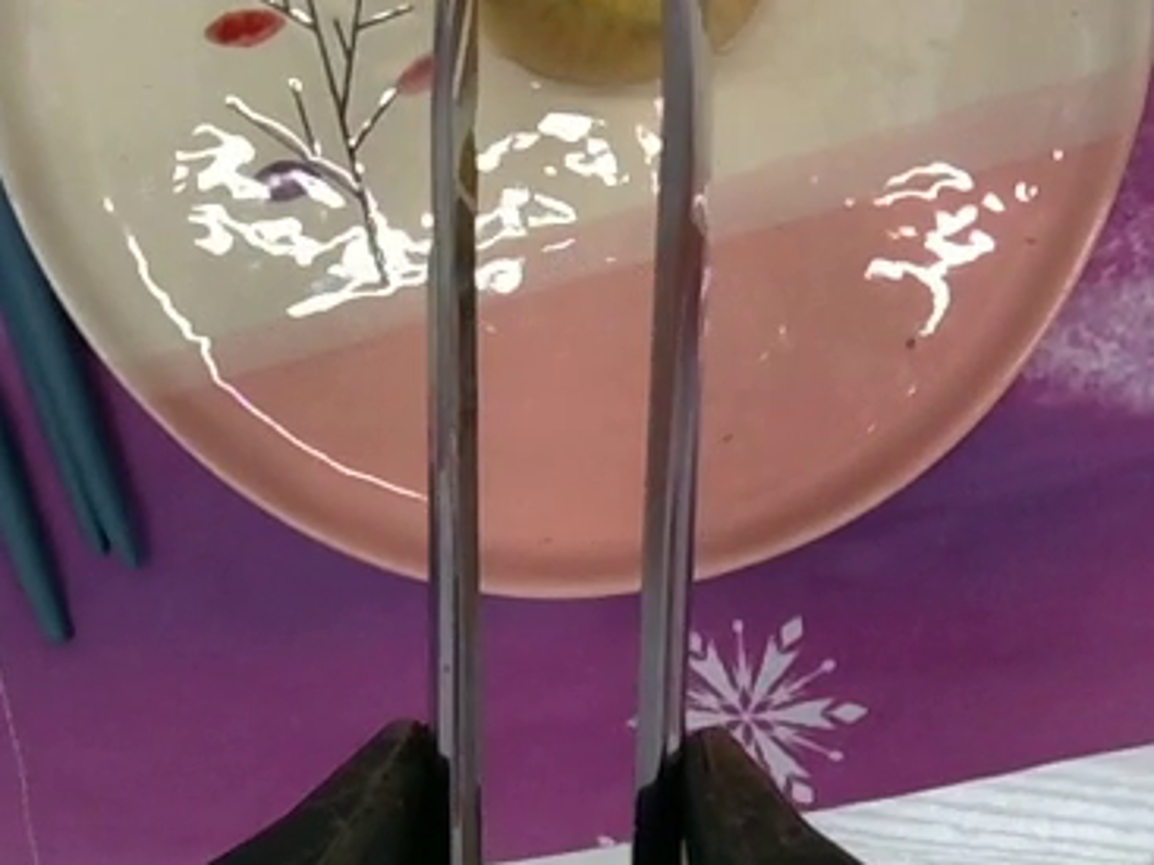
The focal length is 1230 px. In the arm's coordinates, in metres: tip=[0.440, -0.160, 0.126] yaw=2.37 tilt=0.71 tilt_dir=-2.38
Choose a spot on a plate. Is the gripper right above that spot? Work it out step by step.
Plate: at (196, 4)
Going straight down, the gripper lands at: (570, 605)
Error right in the image ≈ -0.066 m
Error up in the image ≈ 0.111 m
Image right, in the arm's axes = (cos(yaw), sin(yaw)) = (cos(2.37), sin(2.37)) = (-0.717, 0.697)
Image up, in the arm's axes = (-sin(yaw), cos(yaw)) = (-0.697, -0.717)
Move = error right × image right + error up × image up = -0.066 × (-0.717, 0.697) + 0.111 × (-0.697, -0.717) = (-0.030, -0.126) m
Goal = tip + move = (0.440, -0.160) + (-0.030, -0.126) = (0.410, -0.286) m
Length of the move = √((-0.030)² + (-0.126)²) = 0.130 m
Lined up (within 0.02 m)? 0.130 ≥ 0.02, so no
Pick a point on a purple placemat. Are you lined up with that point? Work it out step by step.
Purple placemat: at (1152, 555)
Going straight down, the gripper lands at: (570, 605)
Error right in the image ≈ 0.115 m
Error up in the image ≈ 0.008 m
Image right, in the arm's axes = (cos(yaw), sin(yaw)) = (cos(2.37), sin(2.37)) = (-0.717, 0.697)
Image up, in the arm's axes = (-sin(yaw), cos(yaw)) = (-0.697, -0.717)
Move = error right × image right + error up × image up = 0.115 × (-0.717, 0.697) + 0.008 × (-0.697, -0.717) = (-0.088, 0.074) m
Goal = tip + move = (0.440, -0.160) + (-0.088, 0.074) = (0.352, -0.086) m
Length of the move = √((-0.088)² + 0.074²) = 0.115 m
Lined up (within 0.02 m)? 0.115 ≥ 0.02, so no
